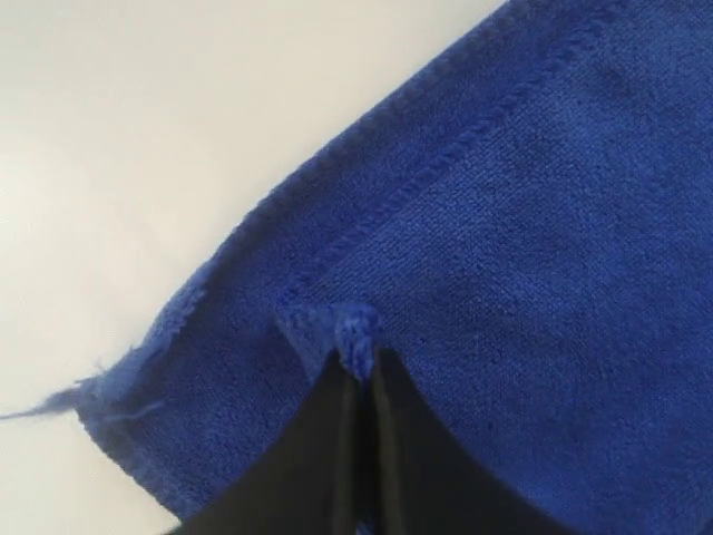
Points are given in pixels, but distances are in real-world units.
Determine the distance from point (504, 474) to point (70, 382). Use a full sentence.
=> The real-world distance between point (504, 474) and point (70, 382) is approximately 132 millimetres.
Determine the distance from point (504, 377) to point (139, 289). Use a full sentence.
=> The real-world distance between point (504, 377) and point (139, 289) is approximately 111 millimetres.
Determine the distance from point (579, 159) to point (320, 291). Use a full sentence.
=> The real-world distance between point (579, 159) and point (320, 291) is approximately 80 millimetres.
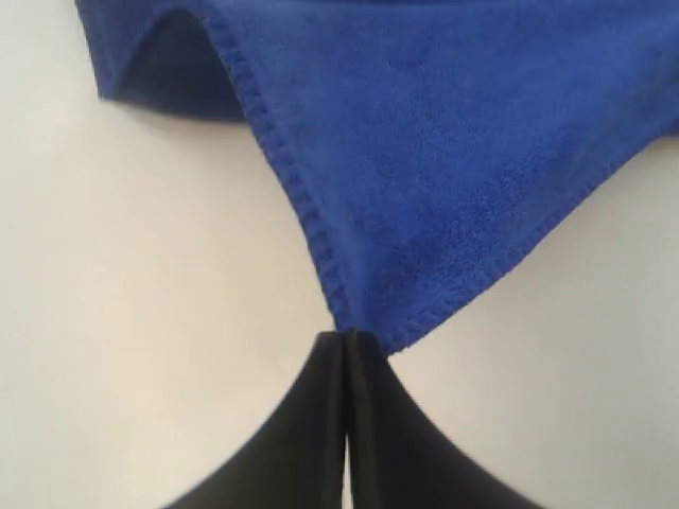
Determine the distance from point (388, 485) to point (33, 150). Use a full sentence.
=> The real-world distance between point (388, 485) and point (33, 150) is approximately 182 millimetres.
Determine the distance from point (19, 416) to point (209, 97). Use a full sentence.
=> The real-world distance between point (19, 416) and point (209, 97) is approximately 143 millimetres.
Determine the distance from point (129, 99) to point (223, 138). Use a full sentence.
=> The real-world distance between point (129, 99) and point (223, 138) is approximately 35 millimetres.
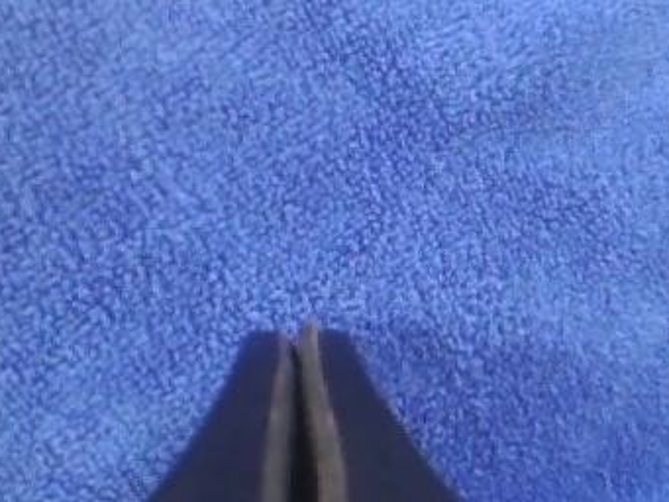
Determine the distance from point (263, 495) to point (283, 397). Use a full sentence.
=> The real-world distance between point (263, 495) and point (283, 397) is approximately 17 millimetres.
Determine the distance from point (385, 451) to point (367, 432). Use a full sentence.
=> The real-world distance between point (385, 451) and point (367, 432) is approximately 4 millimetres.
Determine the distance from point (289, 463) to point (377, 442). Use a full sentence.
=> The real-world distance between point (289, 463) and point (377, 442) is approximately 8 millimetres.
